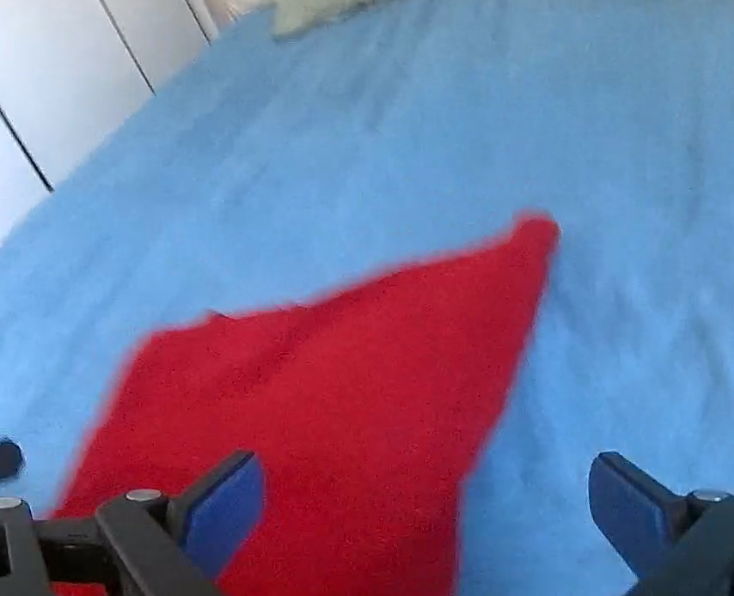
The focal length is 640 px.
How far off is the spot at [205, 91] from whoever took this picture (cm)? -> 111.1cm.
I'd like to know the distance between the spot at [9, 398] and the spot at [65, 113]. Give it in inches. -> 40.4in.
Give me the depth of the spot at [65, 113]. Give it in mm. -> 1284mm.
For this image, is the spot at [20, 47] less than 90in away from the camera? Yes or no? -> Yes.
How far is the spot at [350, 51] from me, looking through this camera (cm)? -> 87.5cm.
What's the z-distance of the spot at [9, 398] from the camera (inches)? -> 18.4in.
